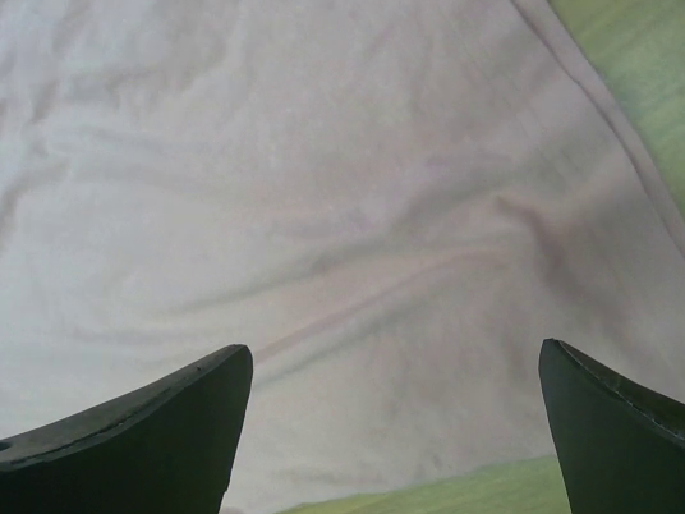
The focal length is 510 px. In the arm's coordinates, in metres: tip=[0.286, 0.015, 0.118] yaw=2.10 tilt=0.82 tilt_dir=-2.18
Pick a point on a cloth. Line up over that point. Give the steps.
Cloth: pixel (378, 182)
Spot straight below the gripper: (482, 302)
Gap right in the image ≈ -0.051 m
Gap up in the image ≈ 0.056 m
Image right, in the arm's axes = (cos(yaw), sin(yaw)) = (cos(2.10), sin(2.10)) = (-0.505, 0.863)
Image up, in the arm's axes = (-sin(yaw), cos(yaw)) = (-0.863, -0.505)
Move = gap right × image right + gap up × image up = -0.051 × (-0.505, 0.863) + 0.056 × (-0.863, -0.505) = (-0.023, -0.072) m
New position = tip + move = (0.286, 0.015) + (-0.023, -0.072) = (0.263, -0.057) m
Length of the move = √((-0.023)² + (-0.072)²) = 0.076 m
Already lined up (within 0.02 m)? 0.076 ≥ 0.02, so no
